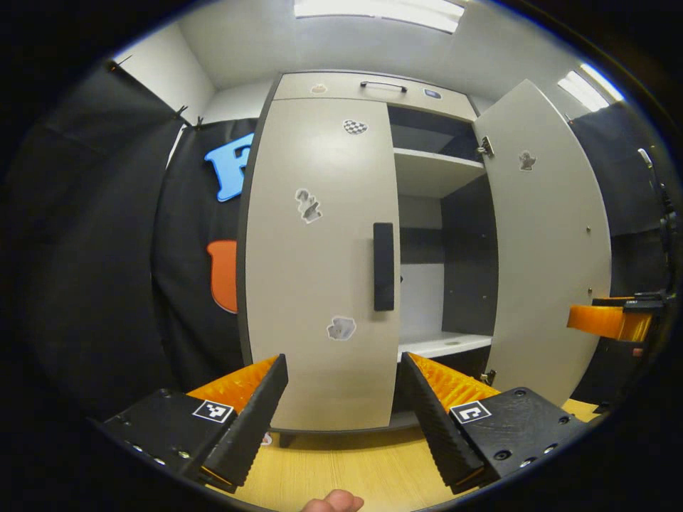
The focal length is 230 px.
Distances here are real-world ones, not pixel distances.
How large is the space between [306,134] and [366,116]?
12.1cm

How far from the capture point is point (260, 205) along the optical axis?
32.1cm

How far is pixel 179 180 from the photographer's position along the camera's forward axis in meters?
0.66

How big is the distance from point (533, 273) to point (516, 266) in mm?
47

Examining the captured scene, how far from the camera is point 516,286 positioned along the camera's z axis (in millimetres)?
331

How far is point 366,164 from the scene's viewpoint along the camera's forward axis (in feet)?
1.11

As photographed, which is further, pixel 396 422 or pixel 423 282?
pixel 423 282

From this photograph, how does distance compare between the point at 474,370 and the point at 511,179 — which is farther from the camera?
the point at 474,370

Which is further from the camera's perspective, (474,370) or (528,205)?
(474,370)

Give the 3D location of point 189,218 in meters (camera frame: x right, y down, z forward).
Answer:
(-0.547, -0.154, 0.677)

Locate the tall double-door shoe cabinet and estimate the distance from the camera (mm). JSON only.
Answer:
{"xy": [353, 89], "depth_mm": 364}

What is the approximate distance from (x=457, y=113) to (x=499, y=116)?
0.12 m

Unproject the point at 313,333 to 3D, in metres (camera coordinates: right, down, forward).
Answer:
(-0.043, 0.131, 0.318)

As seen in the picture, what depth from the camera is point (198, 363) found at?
648 millimetres

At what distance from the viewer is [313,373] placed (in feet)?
1.03

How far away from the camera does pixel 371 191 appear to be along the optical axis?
337mm

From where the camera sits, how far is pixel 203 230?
2.288ft

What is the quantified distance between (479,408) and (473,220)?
0.53m

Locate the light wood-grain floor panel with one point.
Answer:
(360, 466)
